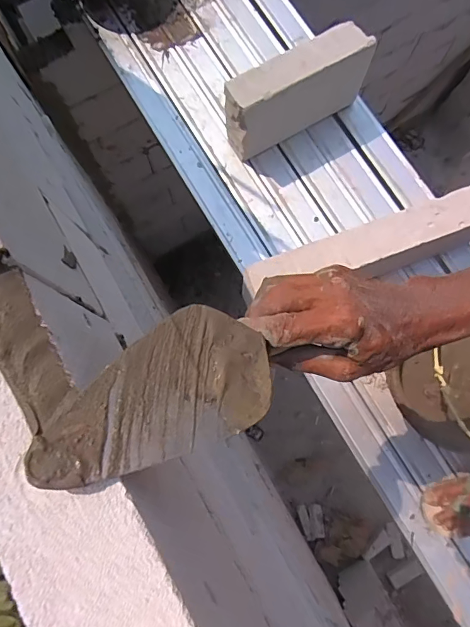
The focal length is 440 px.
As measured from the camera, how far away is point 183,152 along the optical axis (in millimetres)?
1002

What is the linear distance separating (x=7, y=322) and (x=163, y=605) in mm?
171

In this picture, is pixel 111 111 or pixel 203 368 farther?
pixel 111 111

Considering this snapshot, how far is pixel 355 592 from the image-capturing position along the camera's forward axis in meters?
2.278

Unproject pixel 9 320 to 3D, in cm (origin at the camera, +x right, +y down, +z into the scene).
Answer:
(-12.6, 0.3, 25.1)

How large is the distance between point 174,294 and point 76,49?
174.2 cm

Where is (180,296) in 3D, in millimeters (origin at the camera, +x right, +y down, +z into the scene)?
(-344, -115, 2824)

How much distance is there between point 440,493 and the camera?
2.810 feet

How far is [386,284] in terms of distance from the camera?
0.350 metres

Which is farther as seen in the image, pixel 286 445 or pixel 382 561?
pixel 286 445

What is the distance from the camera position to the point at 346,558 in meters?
2.383

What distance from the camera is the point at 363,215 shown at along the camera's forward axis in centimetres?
96.2

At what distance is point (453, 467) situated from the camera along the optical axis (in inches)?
35.30

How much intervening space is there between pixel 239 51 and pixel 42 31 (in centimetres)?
141.2

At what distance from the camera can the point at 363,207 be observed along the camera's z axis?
96.6 centimetres

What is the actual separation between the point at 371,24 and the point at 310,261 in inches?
77.08

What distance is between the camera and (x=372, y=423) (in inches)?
35.60

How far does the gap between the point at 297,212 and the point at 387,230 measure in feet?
0.880

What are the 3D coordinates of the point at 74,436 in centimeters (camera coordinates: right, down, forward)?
(-8.5, 6.5, 23.9)

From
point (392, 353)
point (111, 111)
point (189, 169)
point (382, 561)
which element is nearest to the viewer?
point (392, 353)

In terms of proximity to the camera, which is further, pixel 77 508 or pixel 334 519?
pixel 334 519

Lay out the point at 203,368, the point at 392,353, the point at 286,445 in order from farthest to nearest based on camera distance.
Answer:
the point at 286,445 → the point at 392,353 → the point at 203,368

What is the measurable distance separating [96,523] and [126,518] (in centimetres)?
1.6
